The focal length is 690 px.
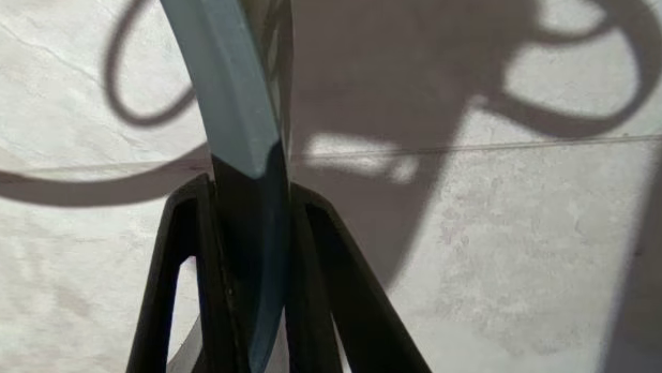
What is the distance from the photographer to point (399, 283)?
386 millimetres

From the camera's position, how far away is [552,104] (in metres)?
0.34

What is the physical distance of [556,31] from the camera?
31.6 cm

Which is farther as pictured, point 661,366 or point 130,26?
point 661,366

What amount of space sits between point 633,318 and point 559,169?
11.1cm

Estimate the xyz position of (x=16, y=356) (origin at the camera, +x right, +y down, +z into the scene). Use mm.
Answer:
(-197, 107, 401)

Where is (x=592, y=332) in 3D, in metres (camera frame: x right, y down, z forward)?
(0.143, 0.082, 0.412)

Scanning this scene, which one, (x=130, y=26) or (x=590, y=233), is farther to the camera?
(x=590, y=233)

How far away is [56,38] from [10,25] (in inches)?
0.85

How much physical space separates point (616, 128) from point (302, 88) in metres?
0.14

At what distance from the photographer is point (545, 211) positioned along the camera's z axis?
36.7 centimetres

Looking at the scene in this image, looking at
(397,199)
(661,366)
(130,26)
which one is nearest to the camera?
(130,26)

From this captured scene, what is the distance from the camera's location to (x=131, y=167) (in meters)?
0.34

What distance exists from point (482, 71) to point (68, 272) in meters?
0.24

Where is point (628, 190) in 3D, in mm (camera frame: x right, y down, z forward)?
(140, 3, 365)

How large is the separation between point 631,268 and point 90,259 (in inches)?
11.35

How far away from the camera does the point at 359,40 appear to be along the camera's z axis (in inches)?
12.19

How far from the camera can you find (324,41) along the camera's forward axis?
309 millimetres

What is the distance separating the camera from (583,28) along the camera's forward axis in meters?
0.32

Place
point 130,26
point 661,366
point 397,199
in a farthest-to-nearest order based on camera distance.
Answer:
1. point 661,366
2. point 397,199
3. point 130,26

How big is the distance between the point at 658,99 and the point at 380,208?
0.425ft

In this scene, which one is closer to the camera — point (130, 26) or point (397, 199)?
point (130, 26)

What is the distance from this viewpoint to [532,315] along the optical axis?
402 millimetres
